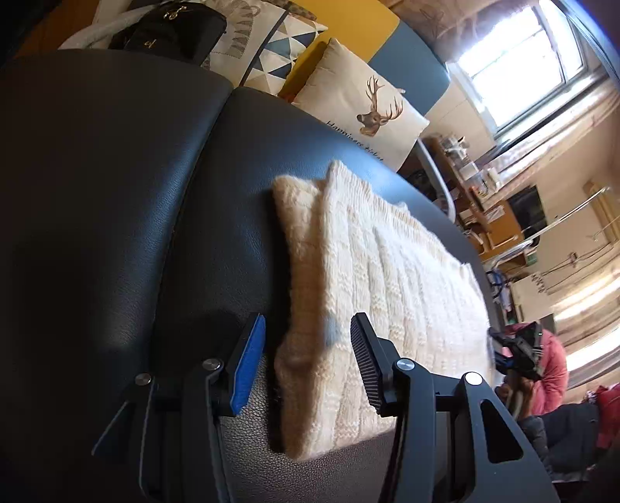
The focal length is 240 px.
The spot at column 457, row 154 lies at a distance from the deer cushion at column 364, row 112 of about 32.5in.
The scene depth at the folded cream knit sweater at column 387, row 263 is 7.4in.
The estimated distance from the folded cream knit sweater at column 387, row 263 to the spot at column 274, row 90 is 26.3in.
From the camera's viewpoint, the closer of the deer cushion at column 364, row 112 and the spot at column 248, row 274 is the spot at column 248, row 274.
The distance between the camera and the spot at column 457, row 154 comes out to 42.8in.
